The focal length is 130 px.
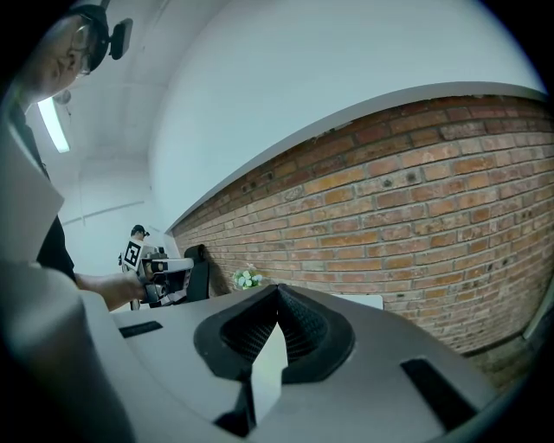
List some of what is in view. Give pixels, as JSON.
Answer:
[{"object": "brick wall", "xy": [451, 199]}]

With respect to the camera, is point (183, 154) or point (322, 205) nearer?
point (322, 205)

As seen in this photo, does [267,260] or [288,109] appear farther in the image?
[267,260]

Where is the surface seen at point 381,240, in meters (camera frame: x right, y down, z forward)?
(0.384, 0.065, 0.411)

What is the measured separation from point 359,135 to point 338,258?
48.6 centimetres

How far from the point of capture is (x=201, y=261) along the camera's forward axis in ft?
3.840

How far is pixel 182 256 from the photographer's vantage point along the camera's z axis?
81.99 inches

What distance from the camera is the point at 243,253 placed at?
34.98 inches

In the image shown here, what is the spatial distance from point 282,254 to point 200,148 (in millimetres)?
777

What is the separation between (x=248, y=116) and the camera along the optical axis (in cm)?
42.1

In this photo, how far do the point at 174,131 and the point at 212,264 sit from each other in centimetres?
133.2

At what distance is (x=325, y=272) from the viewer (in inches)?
22.54

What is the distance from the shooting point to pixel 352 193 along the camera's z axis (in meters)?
0.435

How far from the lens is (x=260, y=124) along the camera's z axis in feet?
1.331

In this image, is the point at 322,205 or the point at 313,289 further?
the point at 313,289

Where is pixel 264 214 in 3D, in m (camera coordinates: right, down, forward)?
(-0.071, -0.044, 0.693)

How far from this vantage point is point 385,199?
1.230 ft

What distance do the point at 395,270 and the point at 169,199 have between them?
6.345ft
